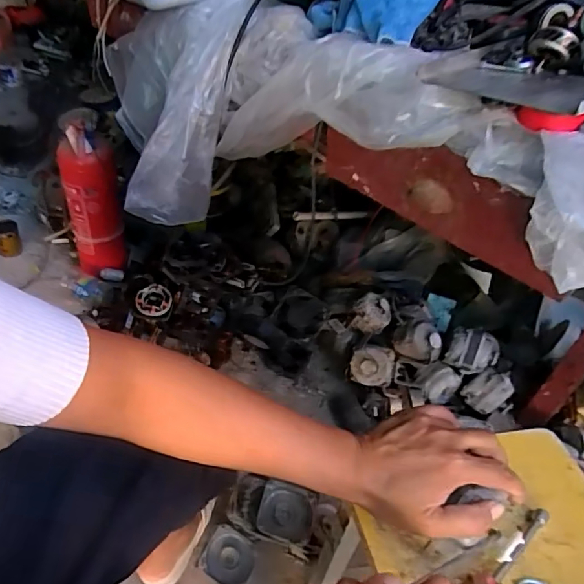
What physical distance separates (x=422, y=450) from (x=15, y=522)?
1.174 feet

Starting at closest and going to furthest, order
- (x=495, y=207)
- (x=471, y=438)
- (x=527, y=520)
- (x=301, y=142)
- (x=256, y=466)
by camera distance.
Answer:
1. (x=256, y=466)
2. (x=471, y=438)
3. (x=527, y=520)
4. (x=495, y=207)
5. (x=301, y=142)

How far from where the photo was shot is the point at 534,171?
0.506 m

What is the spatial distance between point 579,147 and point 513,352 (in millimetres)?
747

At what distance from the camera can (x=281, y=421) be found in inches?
16.10

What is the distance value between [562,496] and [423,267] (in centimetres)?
77.3

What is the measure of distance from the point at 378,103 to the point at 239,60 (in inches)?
9.56

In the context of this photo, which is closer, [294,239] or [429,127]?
[429,127]

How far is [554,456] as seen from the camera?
557 millimetres

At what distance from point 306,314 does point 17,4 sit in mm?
1923

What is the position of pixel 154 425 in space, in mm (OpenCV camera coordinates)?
(-105, 99, 352)

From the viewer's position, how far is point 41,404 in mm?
281

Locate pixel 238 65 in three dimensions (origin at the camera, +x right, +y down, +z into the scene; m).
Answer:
(-0.083, -0.324, 0.689)

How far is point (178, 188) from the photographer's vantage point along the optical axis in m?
0.731

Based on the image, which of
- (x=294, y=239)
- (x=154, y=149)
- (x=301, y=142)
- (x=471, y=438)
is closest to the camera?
(x=471, y=438)

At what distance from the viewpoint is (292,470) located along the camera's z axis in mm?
406

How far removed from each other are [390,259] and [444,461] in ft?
2.932

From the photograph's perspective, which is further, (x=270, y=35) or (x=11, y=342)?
(x=270, y=35)

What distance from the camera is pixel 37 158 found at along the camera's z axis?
4.718 ft

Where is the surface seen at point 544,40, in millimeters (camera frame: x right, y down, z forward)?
(244, -254, 547)

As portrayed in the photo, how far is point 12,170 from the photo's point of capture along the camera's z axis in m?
1.470

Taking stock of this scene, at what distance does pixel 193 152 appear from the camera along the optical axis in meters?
0.725

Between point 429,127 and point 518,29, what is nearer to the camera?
point 429,127
